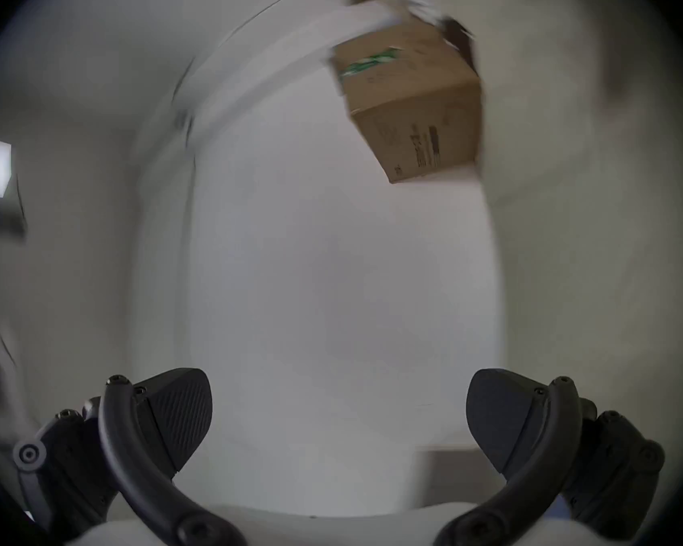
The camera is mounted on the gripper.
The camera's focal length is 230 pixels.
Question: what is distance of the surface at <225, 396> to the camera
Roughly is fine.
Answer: That's 68 inches.

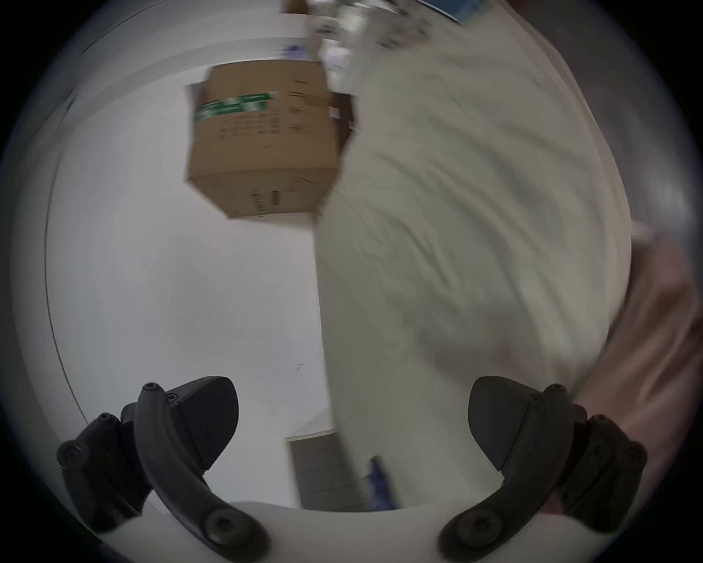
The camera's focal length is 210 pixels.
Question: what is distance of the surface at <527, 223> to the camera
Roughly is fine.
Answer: That's 5 inches.

